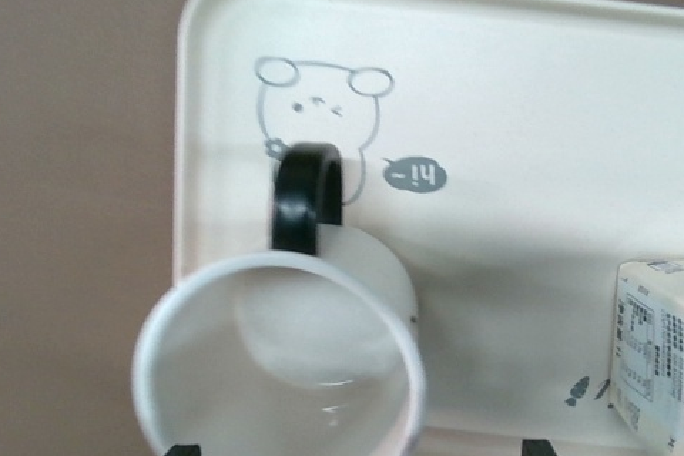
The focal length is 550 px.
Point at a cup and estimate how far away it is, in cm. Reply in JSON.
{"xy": [278, 362], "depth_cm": 25.5}
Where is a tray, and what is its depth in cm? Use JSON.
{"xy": [535, 140], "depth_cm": 24.0}
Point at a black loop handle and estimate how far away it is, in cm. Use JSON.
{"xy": [307, 183], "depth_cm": 17.8}
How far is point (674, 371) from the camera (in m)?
0.21
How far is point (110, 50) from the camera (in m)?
0.24
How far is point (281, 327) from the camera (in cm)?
25.7
